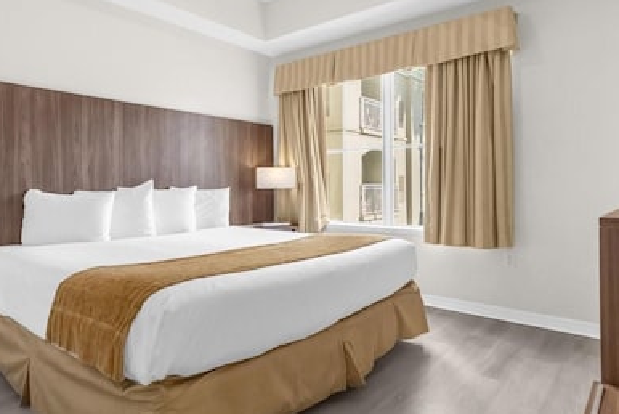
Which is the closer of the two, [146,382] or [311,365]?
[146,382]

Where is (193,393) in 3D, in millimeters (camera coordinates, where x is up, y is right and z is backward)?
(-660, -416, -1528)

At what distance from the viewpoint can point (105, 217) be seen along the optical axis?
307 cm

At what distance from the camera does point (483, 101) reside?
3.55 meters

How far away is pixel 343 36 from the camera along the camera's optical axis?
4.37 m

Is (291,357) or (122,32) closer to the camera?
(291,357)

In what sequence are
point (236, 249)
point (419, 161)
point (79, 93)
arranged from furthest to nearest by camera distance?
point (419, 161) > point (79, 93) > point (236, 249)

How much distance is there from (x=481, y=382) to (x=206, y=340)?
65.0 inches

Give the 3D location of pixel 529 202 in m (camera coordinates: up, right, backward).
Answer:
(0.03, 1.68, -3.50)

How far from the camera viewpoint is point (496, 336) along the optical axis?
10.5 ft

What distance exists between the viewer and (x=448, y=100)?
3.72 meters

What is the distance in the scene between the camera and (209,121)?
4275mm

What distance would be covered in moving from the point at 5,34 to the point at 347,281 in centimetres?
285

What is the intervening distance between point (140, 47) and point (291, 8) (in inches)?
58.8

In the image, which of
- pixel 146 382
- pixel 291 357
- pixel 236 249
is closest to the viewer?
pixel 146 382

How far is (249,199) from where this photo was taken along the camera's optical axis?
188 inches

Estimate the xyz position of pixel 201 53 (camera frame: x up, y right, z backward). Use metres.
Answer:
(1.52, -1.09, -4.25)

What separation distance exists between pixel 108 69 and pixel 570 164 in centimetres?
365

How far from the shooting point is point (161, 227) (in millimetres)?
3575

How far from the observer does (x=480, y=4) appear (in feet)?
11.9

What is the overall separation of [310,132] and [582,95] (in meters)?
2.44

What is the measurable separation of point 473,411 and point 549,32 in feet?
9.05

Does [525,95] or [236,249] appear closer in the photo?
[236,249]
